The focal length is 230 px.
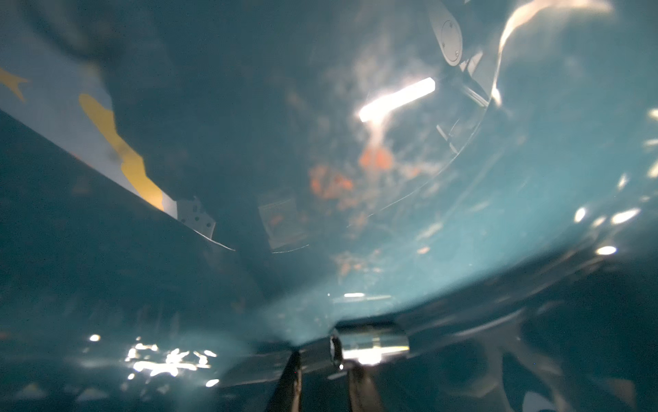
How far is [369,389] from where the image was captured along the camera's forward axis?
6.9 centimetres

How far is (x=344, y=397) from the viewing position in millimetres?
96

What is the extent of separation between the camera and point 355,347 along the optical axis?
0.086 metres
